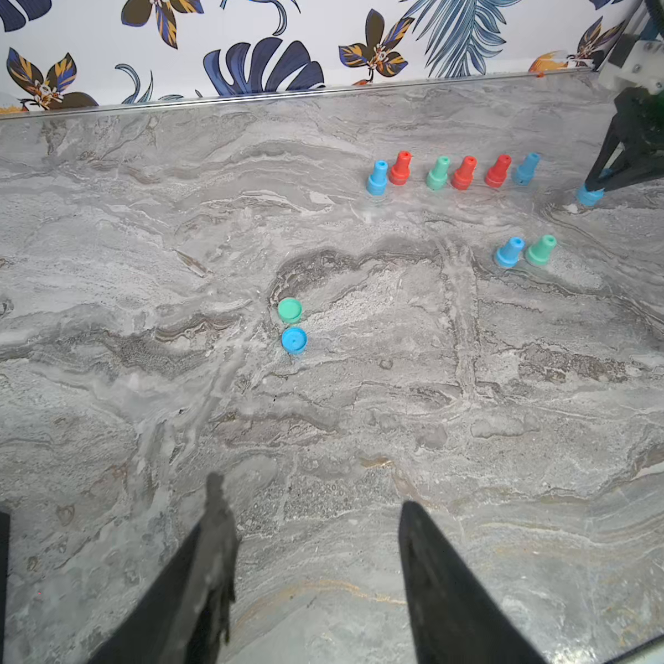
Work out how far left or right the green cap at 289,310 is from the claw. Left: 2.9 cm.
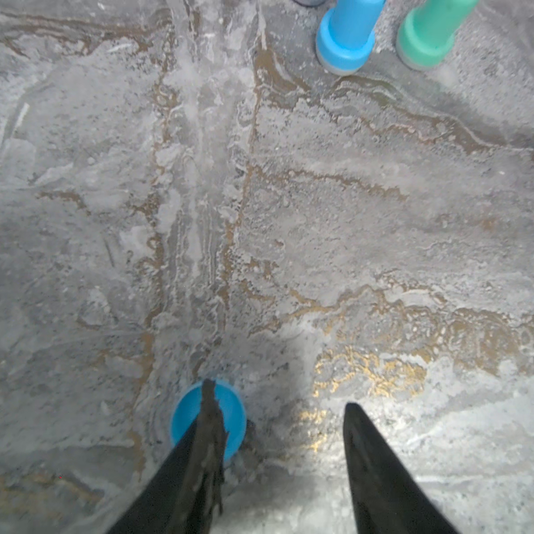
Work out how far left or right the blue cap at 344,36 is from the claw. Right: 2.6 cm.
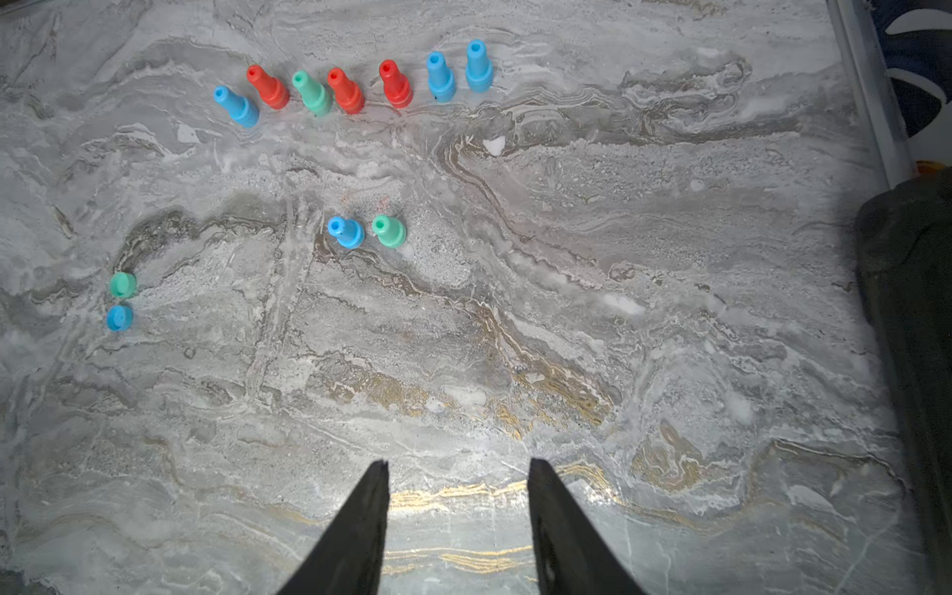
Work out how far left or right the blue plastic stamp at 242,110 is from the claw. Left: 23.5 cm.
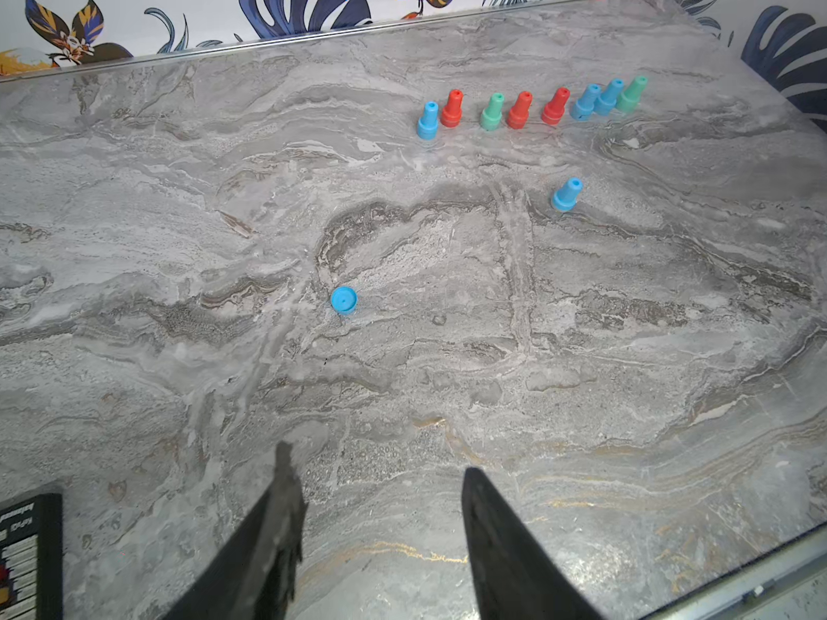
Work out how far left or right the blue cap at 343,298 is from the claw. Left: 3.9 cm.
